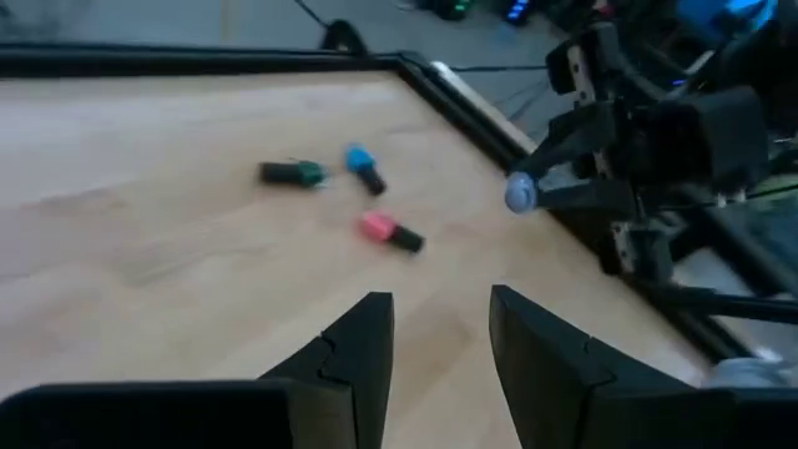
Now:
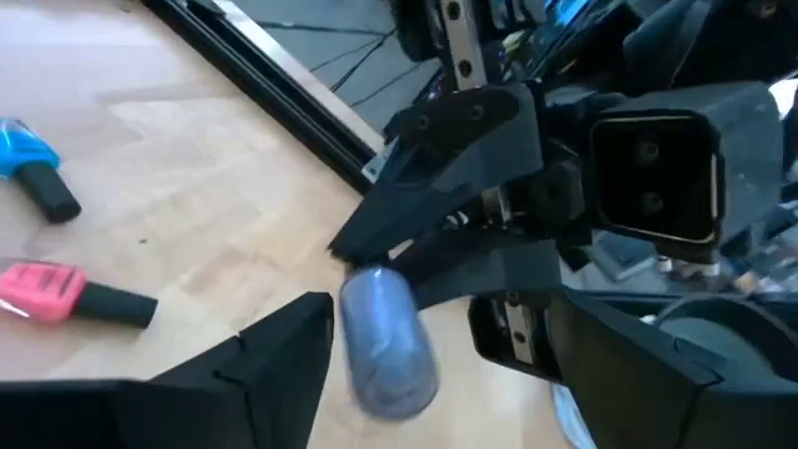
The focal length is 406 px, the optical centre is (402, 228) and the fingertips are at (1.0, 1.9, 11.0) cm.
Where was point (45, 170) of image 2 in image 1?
[370, 167]
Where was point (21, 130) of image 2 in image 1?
[360, 147]
